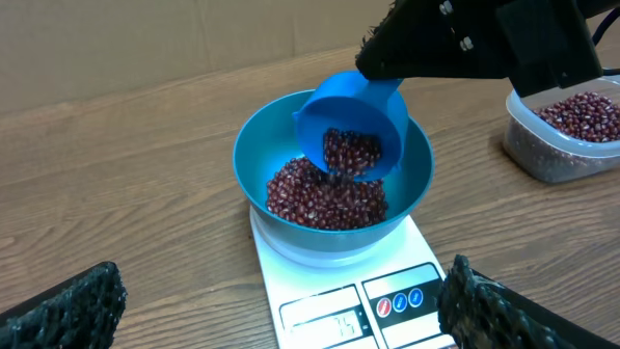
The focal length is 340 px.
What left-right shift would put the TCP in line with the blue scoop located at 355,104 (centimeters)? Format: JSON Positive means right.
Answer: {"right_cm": 4.7}
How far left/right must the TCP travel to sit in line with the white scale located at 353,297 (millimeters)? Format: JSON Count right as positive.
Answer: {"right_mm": 55}
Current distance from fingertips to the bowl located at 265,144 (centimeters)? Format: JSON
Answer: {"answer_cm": 25.3}
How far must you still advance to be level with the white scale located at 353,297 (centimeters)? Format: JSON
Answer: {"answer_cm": 13.3}
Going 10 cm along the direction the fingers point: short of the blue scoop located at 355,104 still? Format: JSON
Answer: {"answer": true}
